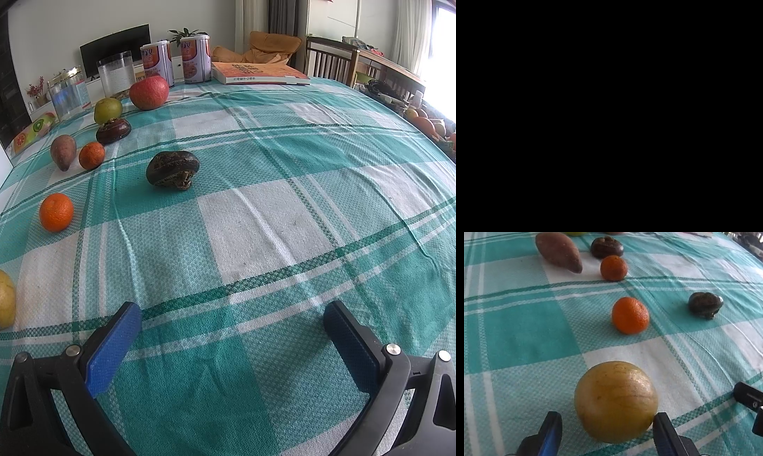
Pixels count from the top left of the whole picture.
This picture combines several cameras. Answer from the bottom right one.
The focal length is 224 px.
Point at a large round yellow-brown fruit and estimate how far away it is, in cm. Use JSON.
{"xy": [616, 402], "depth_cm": 10.1}
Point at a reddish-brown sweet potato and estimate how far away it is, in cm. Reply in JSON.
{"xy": [558, 251], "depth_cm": 23.4}
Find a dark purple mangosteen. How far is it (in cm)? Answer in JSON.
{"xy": [607, 247], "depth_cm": 27.1}
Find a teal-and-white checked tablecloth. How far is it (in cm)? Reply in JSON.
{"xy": [521, 338], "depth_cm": 17.4}
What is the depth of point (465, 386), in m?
0.137
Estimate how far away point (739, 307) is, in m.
0.293
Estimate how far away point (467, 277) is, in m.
0.212
